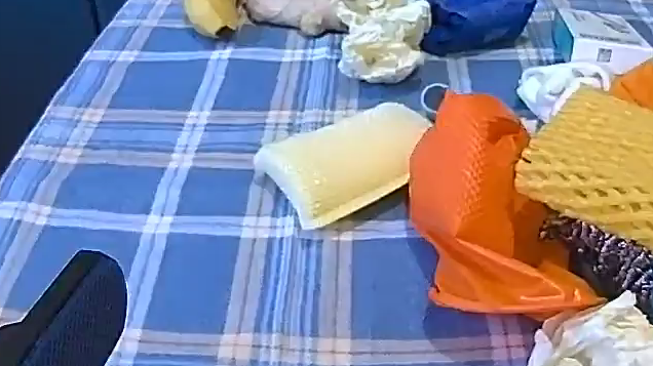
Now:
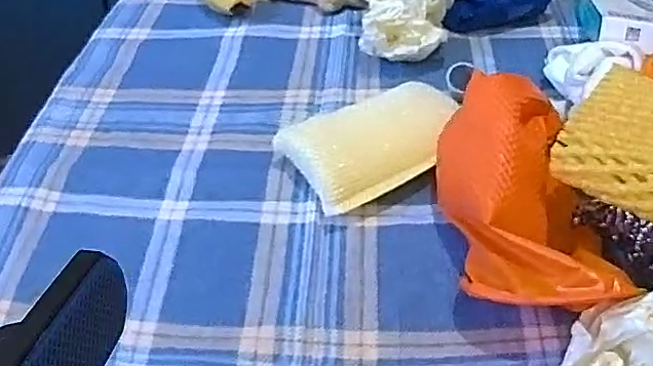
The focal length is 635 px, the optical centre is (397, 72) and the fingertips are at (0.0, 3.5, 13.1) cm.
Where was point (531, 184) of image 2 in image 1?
[499, 200]
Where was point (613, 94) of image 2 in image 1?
[579, 113]
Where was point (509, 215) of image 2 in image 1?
[477, 229]
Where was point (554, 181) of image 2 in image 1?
[522, 197]
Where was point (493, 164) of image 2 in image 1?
[461, 181]
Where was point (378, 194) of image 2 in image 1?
[353, 209]
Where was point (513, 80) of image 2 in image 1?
[484, 100]
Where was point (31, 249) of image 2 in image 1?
[23, 260]
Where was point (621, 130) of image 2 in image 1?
[586, 148]
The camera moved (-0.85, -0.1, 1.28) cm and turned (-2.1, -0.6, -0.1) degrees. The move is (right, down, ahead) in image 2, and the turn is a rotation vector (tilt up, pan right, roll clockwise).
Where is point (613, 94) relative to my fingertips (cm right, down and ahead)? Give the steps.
Same point in image 1: (579, 113)
Lens distortion: too large to triangulate
Estimated depth ≈ 25.5 cm
Right of the camera ≈ 9.0 cm
Down from the camera ≈ 0.9 cm
Offset = (right, down, depth) − fingertips = (9.0, 0.9, 25.5) − (0.0, 3.5, 13.1) = (9.0, -2.6, 12.4) cm
If I closed now, would that point be between the fingertips? no
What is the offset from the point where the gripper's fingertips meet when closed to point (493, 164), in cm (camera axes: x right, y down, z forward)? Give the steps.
Same point in image 1: (461, 181)
Lens distortion: small
Without the rotation = (461, 181) rotated by (2.1, 0.6, 0.1) degrees = (467, 157)
Parallax in x = 467 − 493 = -26 px
Pixels from centre = 467 − 397 = 70 px
Depth = (focal length × move right − pixels from centre × move ahead) / parallax = (635 × (-0.85) − 70 × 1.28) / (-26) = (-539.75 − 89.6) / (-26) = -629.35 / (-26) = 24.2 cm
Right of the camera = (x − centre x) × depth / focal length = (493 − 397) × 24.2 / 635 = 3.7 cm
Down from the camera = (y − centre y) × depth / focal length = (164 − 72) × 24.2 / 635 = 3.5 cm
Offset = (right, down, depth) − fingertips = (3.7, 3.5, 24.2) − (0.0, 3.5, 13.1) = (3.7, 0.0, 11.1) cm
If I closed now, would that point be between the fingertips? no
